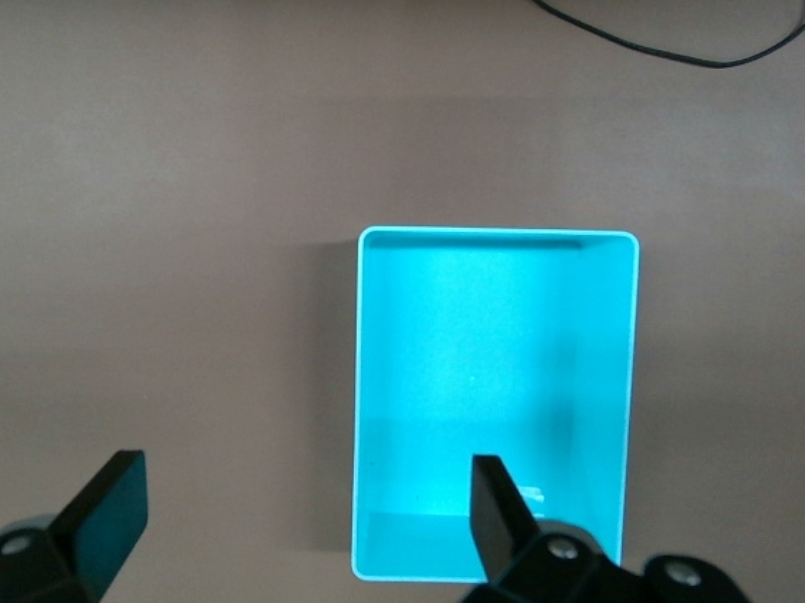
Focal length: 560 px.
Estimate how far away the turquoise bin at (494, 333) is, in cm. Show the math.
True size ≈ 26.3 cm
Opposite edges: (356, 402), (628, 408)
Apparent size = √((628 - 356)² + (408 - 402)²) = 272 px
Distance = focal length × true size / apparent size = 560 × 26.3 / 272 = 54.1 cm
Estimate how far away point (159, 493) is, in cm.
60.0
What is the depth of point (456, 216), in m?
0.58
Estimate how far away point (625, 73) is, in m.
0.56
